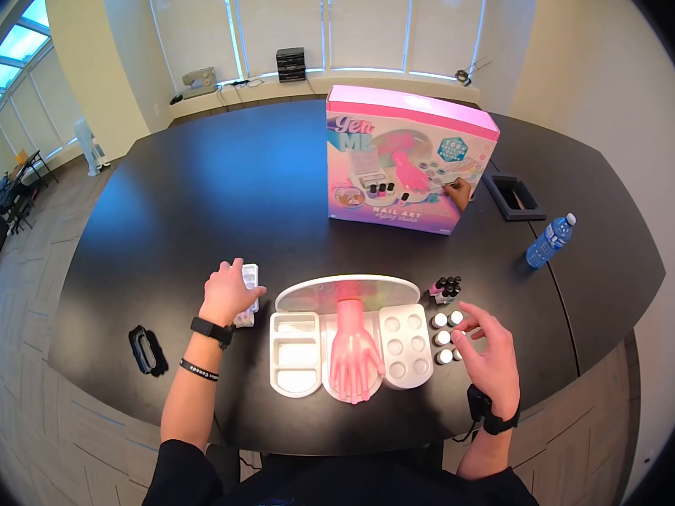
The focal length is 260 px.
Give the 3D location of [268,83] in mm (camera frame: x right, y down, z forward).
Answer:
(-612, -1571, 1958)

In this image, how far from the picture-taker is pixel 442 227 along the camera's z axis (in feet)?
1.933

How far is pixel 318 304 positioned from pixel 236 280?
0.157 m

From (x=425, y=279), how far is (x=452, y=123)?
342 mm

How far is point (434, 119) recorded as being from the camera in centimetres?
36.9

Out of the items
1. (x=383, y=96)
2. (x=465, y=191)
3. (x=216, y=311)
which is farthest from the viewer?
(x=465, y=191)

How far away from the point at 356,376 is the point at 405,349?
0.103m

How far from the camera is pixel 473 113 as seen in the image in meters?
0.378

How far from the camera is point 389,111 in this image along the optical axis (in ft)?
1.226

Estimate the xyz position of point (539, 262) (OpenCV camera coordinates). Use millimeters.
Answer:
(560, 30, 555)

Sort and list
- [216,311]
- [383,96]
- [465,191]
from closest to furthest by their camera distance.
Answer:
[216,311] < [383,96] < [465,191]

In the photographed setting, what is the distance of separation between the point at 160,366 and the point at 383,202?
0.604 meters

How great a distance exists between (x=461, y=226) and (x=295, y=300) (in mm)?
473

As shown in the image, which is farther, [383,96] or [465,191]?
[465,191]

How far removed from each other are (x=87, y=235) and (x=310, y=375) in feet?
3.235

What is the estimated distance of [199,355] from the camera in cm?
31.2

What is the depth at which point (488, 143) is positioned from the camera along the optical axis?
1.239 feet

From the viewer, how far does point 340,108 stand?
0.385 metres

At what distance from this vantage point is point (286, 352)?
1.491 ft

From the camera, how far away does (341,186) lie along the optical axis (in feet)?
1.762

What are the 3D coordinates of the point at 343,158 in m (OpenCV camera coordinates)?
(0.013, -0.179, 0.470)
